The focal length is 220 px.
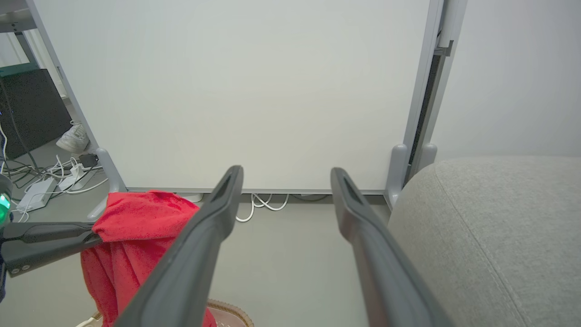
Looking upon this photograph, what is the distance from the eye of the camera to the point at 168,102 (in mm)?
628

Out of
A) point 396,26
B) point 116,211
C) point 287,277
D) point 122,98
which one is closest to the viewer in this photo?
point 116,211

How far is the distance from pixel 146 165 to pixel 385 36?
806mm

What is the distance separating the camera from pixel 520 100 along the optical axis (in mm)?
528

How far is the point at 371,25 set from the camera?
0.486 m

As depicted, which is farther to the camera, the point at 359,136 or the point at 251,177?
the point at 251,177

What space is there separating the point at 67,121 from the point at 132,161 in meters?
1.605

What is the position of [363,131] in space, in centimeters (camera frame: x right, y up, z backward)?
(20.7, 8.4, -61.6)

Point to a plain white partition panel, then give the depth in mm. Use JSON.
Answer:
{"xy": [249, 91], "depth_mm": 589}

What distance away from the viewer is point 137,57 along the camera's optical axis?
57.1 centimetres

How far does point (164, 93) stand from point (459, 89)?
77.5cm

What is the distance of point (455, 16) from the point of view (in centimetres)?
46.0

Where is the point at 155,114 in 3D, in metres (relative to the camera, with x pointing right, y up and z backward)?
(-0.395, 0.142, -0.650)

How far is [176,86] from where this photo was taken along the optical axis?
602 millimetres

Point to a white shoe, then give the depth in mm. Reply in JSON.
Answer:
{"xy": [72, 138], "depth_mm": 1082}

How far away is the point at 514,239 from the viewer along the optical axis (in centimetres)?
21.1

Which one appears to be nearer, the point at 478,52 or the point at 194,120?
the point at 478,52

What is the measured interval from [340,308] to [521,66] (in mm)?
703

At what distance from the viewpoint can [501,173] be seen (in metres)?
0.297
